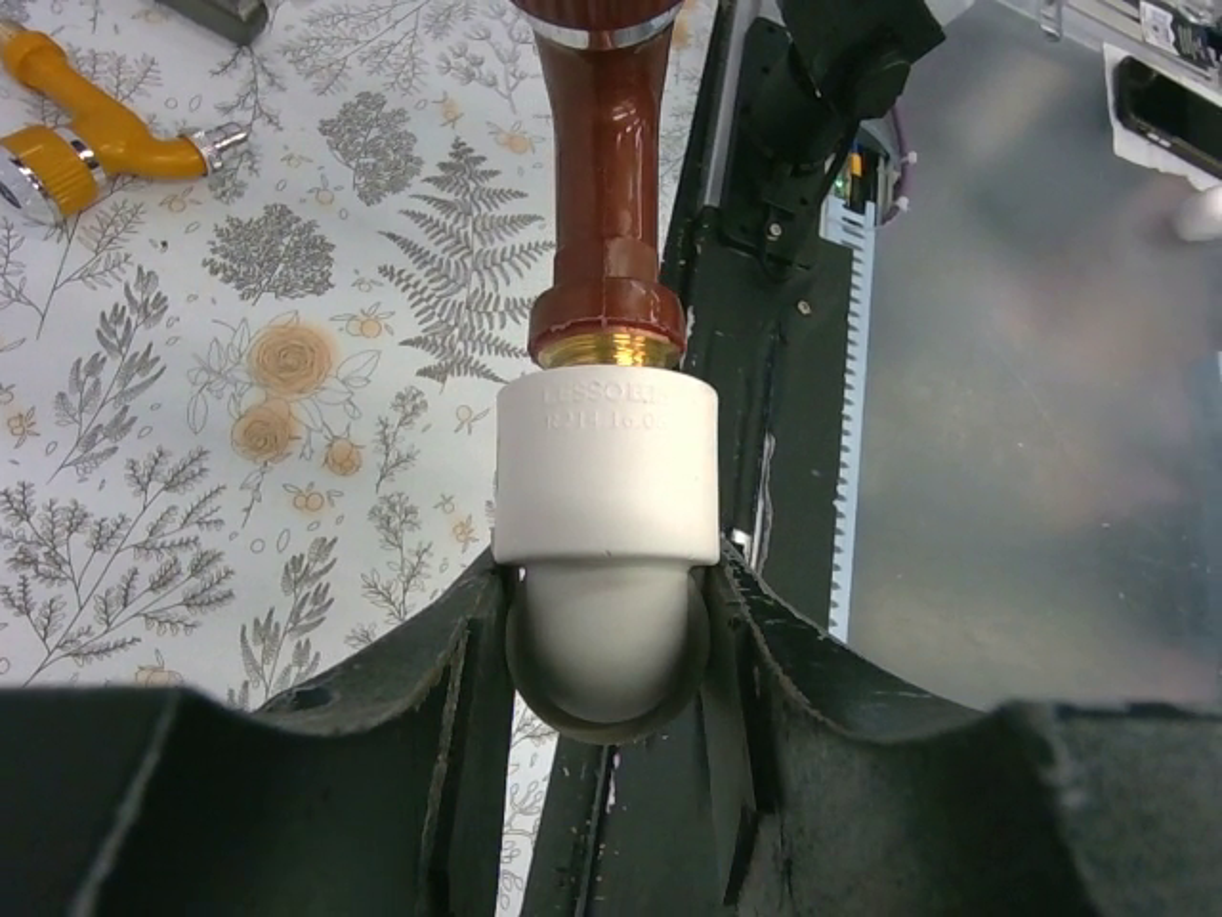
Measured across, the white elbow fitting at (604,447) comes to 35 millimetres.
